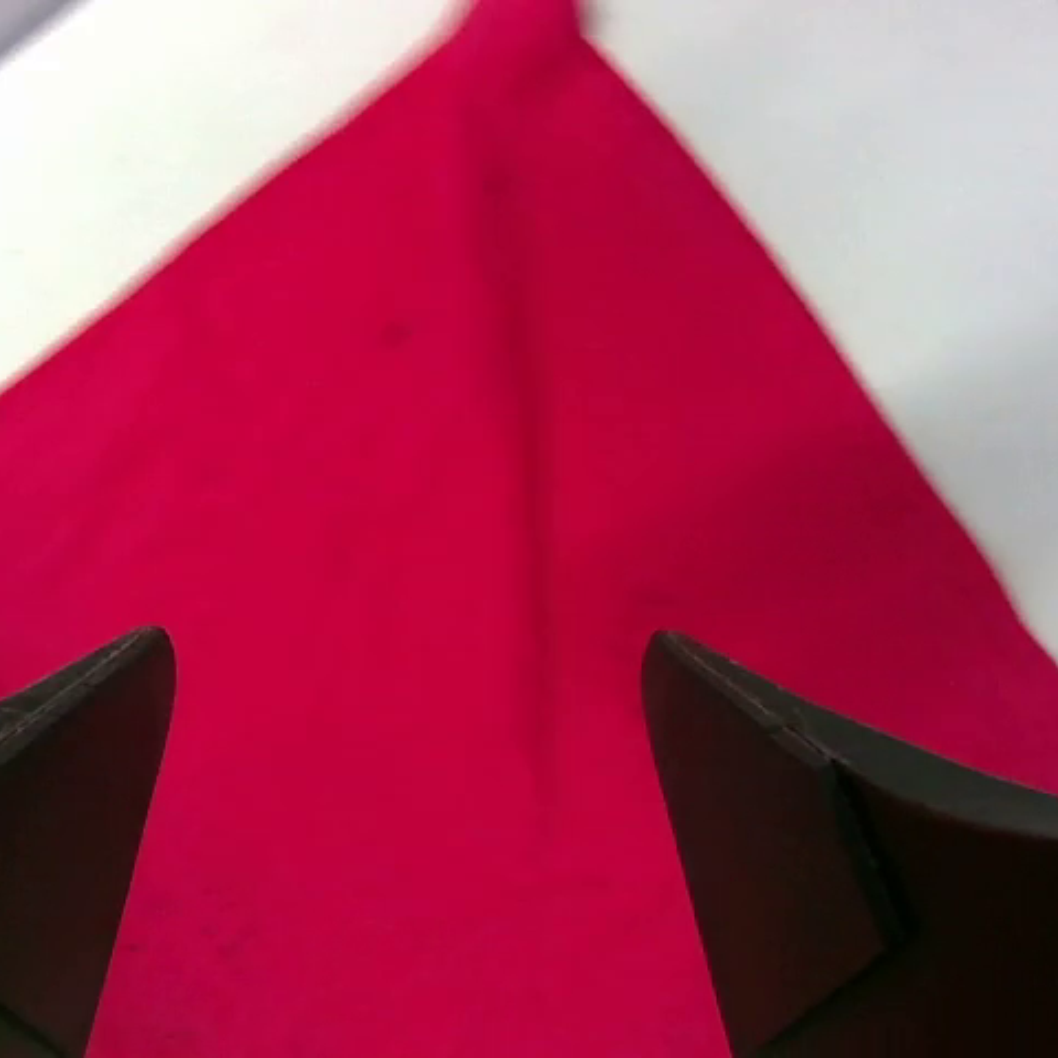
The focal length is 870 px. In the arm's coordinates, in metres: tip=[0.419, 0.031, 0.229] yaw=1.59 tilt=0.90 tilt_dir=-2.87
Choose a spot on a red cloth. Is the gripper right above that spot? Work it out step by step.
Red cloth: pixel (479, 413)
Spot straight below the gripper: (558, 568)
Error right in the picture ≈ -0.033 m
Error up in the picture ≈ 0.065 m
Picture right, in the arm's axes = (cos(yaw), sin(yaw)) = (cos(1.59), sin(1.59)) = (-0.019, 1.000)
Picture up, in the arm's axes = (-sin(yaw), cos(yaw)) = (-1.000, -0.019)
Move = error right × picture right + error up × picture up = -0.033 × (-0.019, 1.000) + 0.065 × (-1.000, -0.019) = (-0.064, -0.034) m
Target = tip + move = (0.419, 0.031) + (-0.064, -0.034) = (0.355, -0.003) m
Length of the move = √((-0.064)² + (-0.034)²) = 0.072 m
Lined up (within 0.02 m)? 0.072 ≥ 0.02, so no
